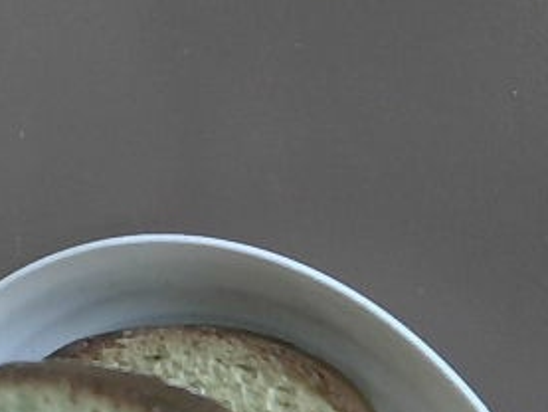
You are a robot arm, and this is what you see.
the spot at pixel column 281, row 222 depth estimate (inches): 9.5
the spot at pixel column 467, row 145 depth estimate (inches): 8.9
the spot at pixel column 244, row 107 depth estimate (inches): 9.8
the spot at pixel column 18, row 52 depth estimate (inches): 11.0
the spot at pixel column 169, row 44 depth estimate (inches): 10.2
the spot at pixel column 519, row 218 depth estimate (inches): 8.7
